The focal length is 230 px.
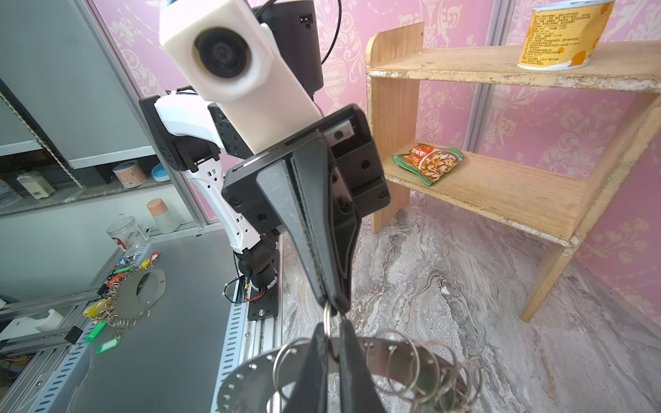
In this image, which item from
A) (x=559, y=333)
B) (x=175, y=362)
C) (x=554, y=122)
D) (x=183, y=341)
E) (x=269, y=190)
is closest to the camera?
(x=269, y=190)

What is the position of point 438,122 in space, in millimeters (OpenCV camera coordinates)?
(366, -255, 804)

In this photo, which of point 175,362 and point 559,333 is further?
point 175,362

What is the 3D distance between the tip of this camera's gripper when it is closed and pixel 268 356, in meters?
0.088

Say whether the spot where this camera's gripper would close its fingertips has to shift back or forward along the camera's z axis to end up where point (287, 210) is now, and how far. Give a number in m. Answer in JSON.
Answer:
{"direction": "forward", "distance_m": 0.022}

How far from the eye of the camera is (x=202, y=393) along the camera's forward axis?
1.474 feet

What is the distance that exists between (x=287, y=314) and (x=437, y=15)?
2.736 feet

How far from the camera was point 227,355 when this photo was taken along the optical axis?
1.631ft

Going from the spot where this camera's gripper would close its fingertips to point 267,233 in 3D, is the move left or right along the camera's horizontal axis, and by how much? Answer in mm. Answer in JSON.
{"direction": "left", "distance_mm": 50}

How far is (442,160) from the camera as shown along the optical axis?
1.766 feet

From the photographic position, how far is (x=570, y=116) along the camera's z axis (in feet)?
1.763

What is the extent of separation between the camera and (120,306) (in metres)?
0.615

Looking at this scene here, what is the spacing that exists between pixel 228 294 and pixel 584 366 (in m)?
0.748

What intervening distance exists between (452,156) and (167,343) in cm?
77.4

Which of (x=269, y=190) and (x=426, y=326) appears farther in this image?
(x=426, y=326)

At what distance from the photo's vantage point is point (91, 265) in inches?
37.10

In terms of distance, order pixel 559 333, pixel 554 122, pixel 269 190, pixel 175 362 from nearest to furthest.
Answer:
1. pixel 269 190
2. pixel 559 333
3. pixel 175 362
4. pixel 554 122

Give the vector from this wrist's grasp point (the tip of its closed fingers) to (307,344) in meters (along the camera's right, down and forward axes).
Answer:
(-0.016, 0.041, 0.063)

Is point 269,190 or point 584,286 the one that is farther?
point 584,286

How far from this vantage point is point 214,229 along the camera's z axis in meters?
0.826

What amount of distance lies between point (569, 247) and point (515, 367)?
0.227 meters

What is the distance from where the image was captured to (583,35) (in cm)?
26.7

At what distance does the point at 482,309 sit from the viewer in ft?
1.648

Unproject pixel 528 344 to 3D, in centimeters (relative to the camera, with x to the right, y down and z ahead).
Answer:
(37.5, 25.7, 44.3)

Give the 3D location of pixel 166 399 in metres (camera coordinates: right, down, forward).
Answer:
(-0.321, 0.360, 0.449)

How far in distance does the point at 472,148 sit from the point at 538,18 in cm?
62.2

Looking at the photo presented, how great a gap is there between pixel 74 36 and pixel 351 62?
2.326ft
